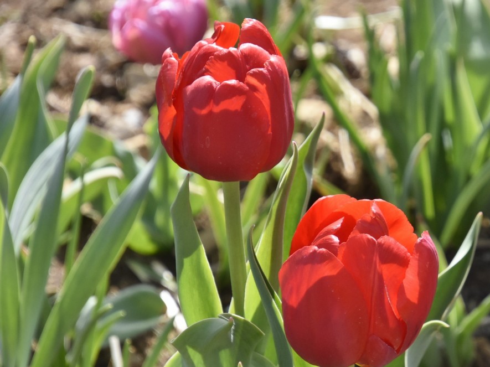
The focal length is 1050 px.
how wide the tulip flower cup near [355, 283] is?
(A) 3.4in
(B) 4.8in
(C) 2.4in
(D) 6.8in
(C) 2.4in
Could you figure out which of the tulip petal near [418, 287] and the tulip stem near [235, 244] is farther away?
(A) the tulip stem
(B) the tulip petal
(A) the tulip stem
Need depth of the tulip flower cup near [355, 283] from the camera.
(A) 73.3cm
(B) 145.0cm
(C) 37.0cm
(C) 37.0cm
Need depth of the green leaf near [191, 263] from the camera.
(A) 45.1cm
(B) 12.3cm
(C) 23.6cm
(A) 45.1cm
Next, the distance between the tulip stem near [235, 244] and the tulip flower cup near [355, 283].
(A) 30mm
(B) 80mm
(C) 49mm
(B) 80mm
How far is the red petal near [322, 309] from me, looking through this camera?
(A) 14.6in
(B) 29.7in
(A) 14.6in
